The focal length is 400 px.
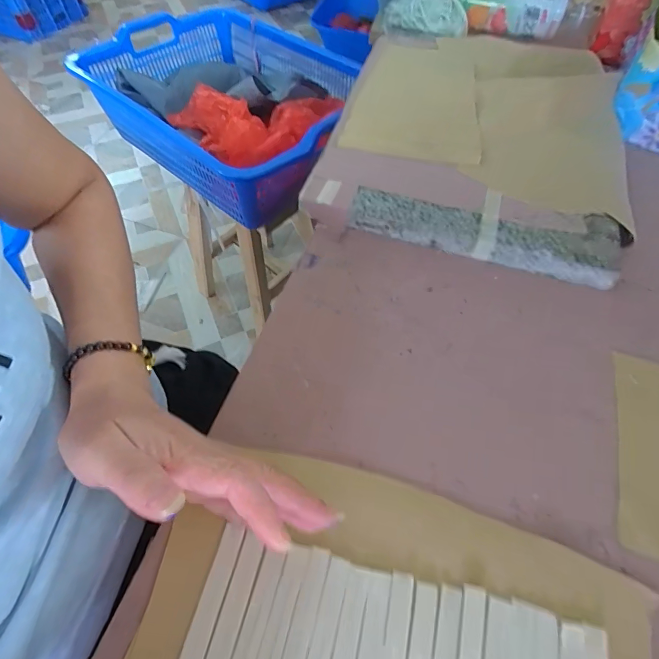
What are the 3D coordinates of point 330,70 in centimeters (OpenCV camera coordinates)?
(0.2, -51.9, 77.5)

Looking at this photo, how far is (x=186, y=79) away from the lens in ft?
2.715

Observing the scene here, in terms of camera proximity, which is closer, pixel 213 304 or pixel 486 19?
pixel 486 19

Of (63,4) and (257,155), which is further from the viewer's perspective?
(63,4)

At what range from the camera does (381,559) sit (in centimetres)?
25.8

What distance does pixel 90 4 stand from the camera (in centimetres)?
202.9

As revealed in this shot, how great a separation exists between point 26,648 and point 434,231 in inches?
16.03

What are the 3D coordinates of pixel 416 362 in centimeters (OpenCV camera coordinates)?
(7.1, 2.6, 33.1)

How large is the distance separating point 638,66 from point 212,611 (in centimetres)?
64.4

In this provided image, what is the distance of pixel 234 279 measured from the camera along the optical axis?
4.001 ft

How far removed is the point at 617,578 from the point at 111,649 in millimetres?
301

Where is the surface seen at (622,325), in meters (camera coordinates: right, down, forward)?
(0.250, -0.004, 0.347)

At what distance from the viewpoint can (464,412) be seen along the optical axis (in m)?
0.313

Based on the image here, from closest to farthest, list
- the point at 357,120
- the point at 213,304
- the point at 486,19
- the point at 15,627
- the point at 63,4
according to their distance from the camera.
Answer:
1. the point at 15,627
2. the point at 357,120
3. the point at 486,19
4. the point at 213,304
5. the point at 63,4

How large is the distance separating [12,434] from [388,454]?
22.4cm

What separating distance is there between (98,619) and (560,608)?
28.8cm

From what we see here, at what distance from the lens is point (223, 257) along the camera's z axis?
1260 millimetres

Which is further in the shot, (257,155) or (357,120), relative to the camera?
(257,155)

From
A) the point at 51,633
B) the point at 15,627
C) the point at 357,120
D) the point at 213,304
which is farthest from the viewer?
the point at 213,304

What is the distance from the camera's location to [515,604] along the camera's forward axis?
0.811 feet

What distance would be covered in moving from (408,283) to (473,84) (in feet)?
1.033

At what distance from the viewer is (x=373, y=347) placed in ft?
1.097

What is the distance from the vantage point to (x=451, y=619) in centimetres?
24.4
